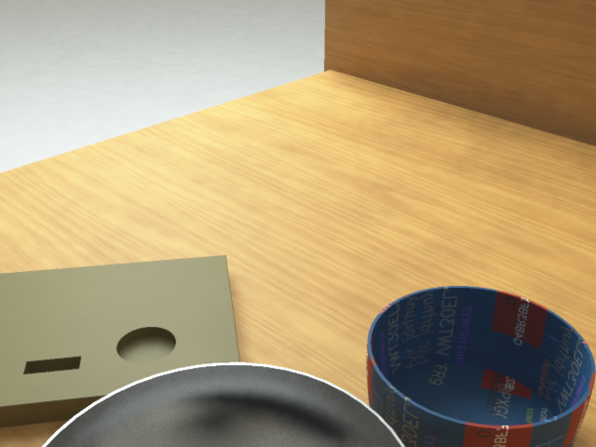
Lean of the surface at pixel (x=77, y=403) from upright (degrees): 2
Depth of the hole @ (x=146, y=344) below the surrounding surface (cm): 0.8
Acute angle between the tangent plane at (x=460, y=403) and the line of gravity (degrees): 90
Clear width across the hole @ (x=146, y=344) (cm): 3.5
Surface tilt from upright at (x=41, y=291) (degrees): 90
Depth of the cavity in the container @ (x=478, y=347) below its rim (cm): 5.2
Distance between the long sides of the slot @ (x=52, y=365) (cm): 1.2
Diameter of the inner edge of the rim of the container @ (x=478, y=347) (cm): 11.0
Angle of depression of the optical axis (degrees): 29
